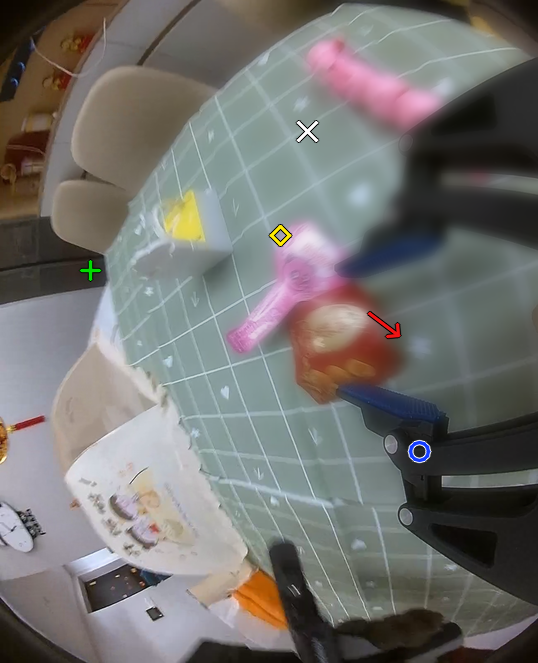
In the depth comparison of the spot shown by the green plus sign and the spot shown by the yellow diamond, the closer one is the spot shown by the yellow diamond.
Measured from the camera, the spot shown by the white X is 14.6 cm away.
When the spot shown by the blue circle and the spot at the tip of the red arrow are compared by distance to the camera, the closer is the spot shown by the blue circle.
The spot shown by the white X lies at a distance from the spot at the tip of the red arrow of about 15.8 cm.
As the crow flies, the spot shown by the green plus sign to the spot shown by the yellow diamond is 174.9 cm.
